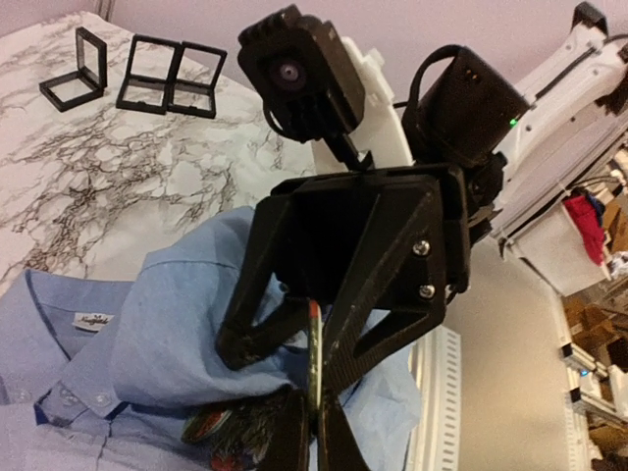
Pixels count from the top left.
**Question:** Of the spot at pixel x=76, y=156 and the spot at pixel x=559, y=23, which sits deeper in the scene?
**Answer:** The spot at pixel x=559, y=23

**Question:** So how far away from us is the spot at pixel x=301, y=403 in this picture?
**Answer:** 8.1 centimetres

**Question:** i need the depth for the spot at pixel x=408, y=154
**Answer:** 15.1 centimetres

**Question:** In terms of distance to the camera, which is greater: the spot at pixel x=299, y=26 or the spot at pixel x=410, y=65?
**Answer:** The spot at pixel x=410, y=65

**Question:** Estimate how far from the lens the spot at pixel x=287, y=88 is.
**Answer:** 12.0 centimetres

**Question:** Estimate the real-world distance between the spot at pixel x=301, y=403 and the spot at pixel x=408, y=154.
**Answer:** 11.9 centimetres

